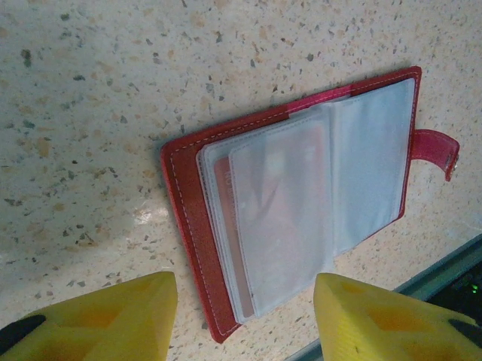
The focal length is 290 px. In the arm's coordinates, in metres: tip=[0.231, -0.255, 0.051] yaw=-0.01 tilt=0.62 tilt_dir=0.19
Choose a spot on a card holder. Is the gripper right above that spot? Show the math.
Card holder: at (300, 195)
Spot straight below the gripper: (198, 240)
Gap right in the picture: about 0.050 m
Gap up in the picture: about 0.010 m
Picture right, in the arm's axes = (cos(yaw), sin(yaw)) = (cos(-0.01), sin(-0.01)) = (1.000, -0.010)
Picture up, in the arm's axes = (-sin(yaw), cos(yaw)) = (0.010, 1.000)
Move = gap right * picture right + gap up * picture up = 0.050 * (1.000, -0.010) + 0.010 * (0.010, 1.000) = (0.050, 0.009) m
Goal = tip + move = (0.231, -0.255) + (0.050, 0.009) = (0.281, -0.246) m
Distance to move = sqrt(0.050^2 + 0.009^2) = 0.051 m
Lined up (within 0.02 m)? 0.051 >= 0.02, so no
